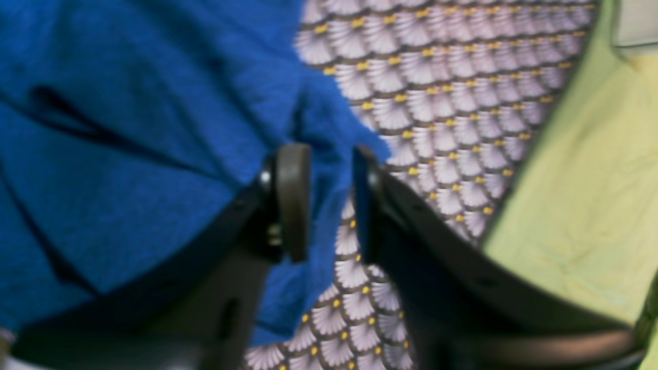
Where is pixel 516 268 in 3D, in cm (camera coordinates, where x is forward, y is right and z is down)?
(28.4, 18.9, 8.4)

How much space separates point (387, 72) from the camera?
0.692 feet

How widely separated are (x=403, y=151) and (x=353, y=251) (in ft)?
0.289

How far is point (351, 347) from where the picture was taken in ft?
0.766

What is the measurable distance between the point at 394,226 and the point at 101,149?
0.166m

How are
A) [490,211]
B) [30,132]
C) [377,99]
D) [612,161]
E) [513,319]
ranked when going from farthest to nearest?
[612,161] > [490,211] > [377,99] > [30,132] > [513,319]

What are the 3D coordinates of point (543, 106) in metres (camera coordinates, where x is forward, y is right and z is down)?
(0.278, 0.212, -0.079)

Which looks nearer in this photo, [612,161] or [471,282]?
[471,282]

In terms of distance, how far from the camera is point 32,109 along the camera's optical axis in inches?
5.53

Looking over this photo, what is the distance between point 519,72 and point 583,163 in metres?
0.143

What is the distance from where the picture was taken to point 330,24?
0.192 m

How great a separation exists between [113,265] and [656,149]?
629 mm

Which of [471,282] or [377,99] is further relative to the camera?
[377,99]

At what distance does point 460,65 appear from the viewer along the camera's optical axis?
0.236 metres

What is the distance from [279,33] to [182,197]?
4.73 inches

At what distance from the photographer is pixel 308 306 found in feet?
0.665

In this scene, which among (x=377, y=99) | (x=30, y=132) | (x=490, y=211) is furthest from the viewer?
(x=490, y=211)

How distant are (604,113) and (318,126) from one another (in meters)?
0.352

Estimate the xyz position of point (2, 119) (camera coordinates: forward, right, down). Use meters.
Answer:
(0.137, -0.163, -0.033)

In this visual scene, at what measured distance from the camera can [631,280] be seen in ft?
1.339

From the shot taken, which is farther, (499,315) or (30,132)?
(30,132)

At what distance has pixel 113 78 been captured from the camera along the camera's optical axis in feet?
0.497

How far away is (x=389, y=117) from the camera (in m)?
0.217
